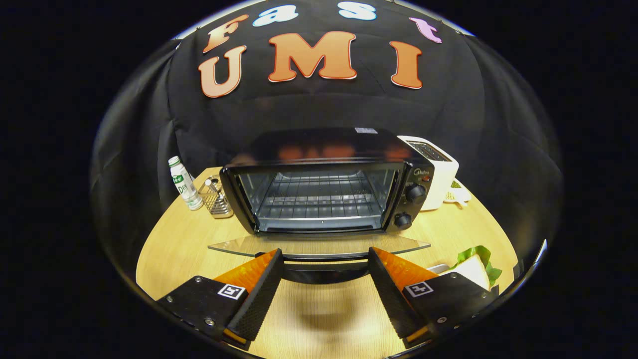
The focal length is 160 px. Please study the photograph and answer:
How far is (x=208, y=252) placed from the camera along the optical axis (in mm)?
266

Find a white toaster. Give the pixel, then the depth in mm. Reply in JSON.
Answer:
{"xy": [438, 167], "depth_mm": 286}

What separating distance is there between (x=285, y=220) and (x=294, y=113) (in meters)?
0.505

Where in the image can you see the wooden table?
(174, 249)

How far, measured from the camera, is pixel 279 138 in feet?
0.995

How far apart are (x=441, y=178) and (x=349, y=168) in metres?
0.254

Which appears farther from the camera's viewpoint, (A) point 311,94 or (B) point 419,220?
(A) point 311,94

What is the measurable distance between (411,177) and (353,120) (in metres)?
0.495

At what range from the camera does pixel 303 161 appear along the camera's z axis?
0.206 metres

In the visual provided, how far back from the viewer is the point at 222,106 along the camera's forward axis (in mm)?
565

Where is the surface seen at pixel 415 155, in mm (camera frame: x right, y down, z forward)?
(144, -54, 223)

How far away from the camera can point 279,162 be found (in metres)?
0.206

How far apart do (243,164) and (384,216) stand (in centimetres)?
25.0

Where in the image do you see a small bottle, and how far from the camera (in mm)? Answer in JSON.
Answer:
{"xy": [183, 188], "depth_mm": 336}

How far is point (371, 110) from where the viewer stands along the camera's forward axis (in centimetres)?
57.9

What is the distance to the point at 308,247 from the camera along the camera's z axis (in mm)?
302

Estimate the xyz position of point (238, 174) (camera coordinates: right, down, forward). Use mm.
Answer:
(-121, -19, 209)

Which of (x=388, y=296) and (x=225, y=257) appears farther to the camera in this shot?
(x=225, y=257)

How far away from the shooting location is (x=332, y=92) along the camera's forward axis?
0.537m

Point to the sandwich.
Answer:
(473, 267)

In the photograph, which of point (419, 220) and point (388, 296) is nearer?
point (388, 296)

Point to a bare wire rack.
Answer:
(319,199)

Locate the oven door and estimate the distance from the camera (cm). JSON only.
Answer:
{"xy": [319, 245], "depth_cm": 30.5}
